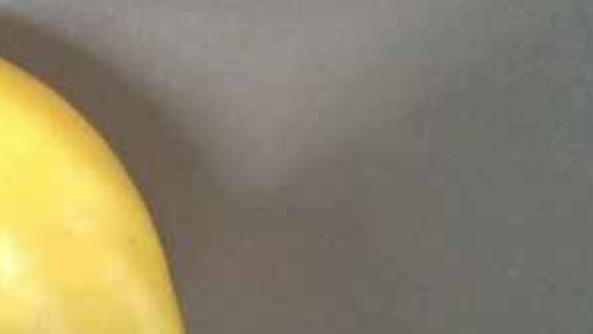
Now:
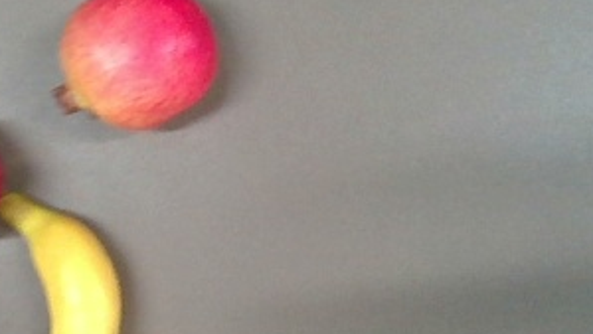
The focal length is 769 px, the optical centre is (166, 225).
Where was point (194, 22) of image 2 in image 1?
out of view
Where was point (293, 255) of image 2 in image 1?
out of view
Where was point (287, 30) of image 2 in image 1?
out of view
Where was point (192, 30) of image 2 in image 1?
out of view
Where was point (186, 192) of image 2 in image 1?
out of view
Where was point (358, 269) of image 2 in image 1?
out of view
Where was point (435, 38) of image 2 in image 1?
out of view
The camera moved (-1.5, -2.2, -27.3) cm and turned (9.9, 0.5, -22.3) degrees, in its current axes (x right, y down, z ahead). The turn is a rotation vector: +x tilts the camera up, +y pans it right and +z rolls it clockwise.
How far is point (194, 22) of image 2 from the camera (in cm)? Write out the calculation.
Match in image 1: out of view, so can't triangulate
Depth: about 37.4 cm
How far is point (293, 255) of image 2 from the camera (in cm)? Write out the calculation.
Match in image 1: out of view, so can't triangulate
Depth: about 43.2 cm
